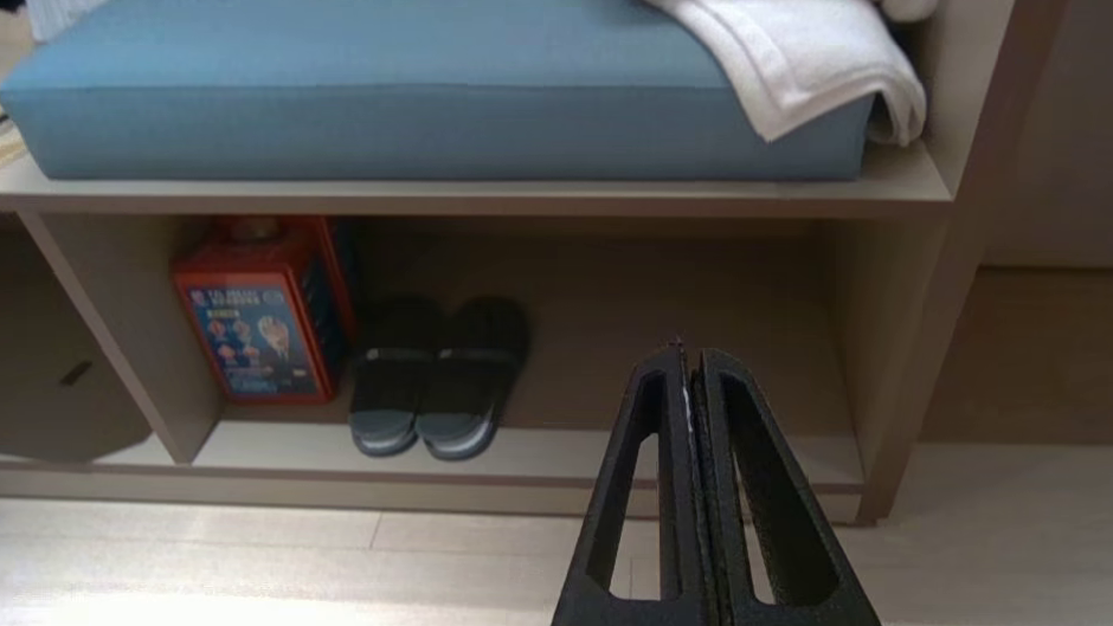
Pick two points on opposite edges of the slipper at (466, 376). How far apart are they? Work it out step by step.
Physical span: about 9.9 cm
Edges: (435, 365), (509, 392)
Span in pixels = sqrt((509 - 435)^2 + (392 - 365)^2) = 79 px
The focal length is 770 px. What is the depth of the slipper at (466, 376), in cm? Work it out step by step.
Distance from the camera = focal length * physical span / span in pixels = 770 * 9.9 / 79 = 96.5 cm
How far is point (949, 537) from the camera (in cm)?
89.0
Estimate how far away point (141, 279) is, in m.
0.799
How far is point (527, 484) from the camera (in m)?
0.885
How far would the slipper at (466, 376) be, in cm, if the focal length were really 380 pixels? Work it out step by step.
Distance from the camera = focal length * physical span / span in pixels = 380 * 9.9 / 79 = 47.6 cm
